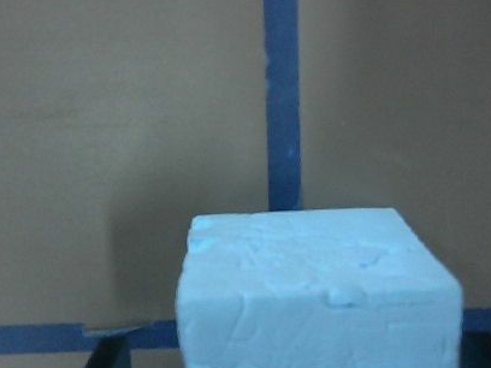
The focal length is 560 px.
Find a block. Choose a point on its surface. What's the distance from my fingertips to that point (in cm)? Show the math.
Where the fingertips would meet: pixel (292, 347), depth ≈ 16.0 cm
Block: pixel (319, 316), depth ≈ 11.3 cm
Forward = object depth - fingertip depth = 11.3 - 16.0 = -4.7 cm
Right of the fingertips ≈ 0.2 cm
Down from the fingertips ≈ -2.3 cm
Total distance = √(forward² + right² + down²) = √((-4.7)² + 0.2² + (-2.3)²) = 5.2 cm
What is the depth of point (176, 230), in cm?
17.2
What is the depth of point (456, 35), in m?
0.162
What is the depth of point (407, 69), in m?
0.164
